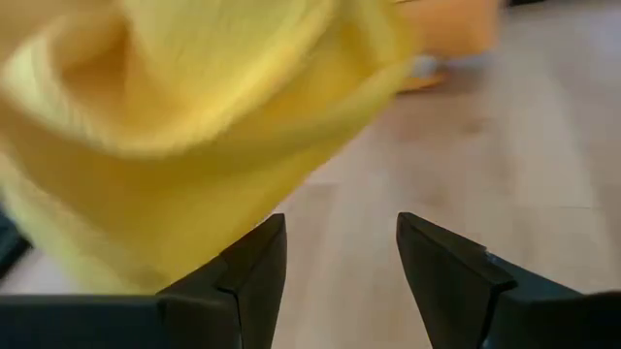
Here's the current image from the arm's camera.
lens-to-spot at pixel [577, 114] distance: 26.0 cm
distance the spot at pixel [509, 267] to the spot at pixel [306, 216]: 21.7 cm
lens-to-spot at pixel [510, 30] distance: 35.8 cm
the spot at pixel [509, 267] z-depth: 6.7 cm
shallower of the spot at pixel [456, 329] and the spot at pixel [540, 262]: the spot at pixel [456, 329]
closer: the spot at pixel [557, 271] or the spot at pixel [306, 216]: the spot at pixel [557, 271]
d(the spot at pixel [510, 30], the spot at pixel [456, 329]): 40.3 cm
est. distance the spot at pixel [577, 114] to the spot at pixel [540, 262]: 14.5 cm
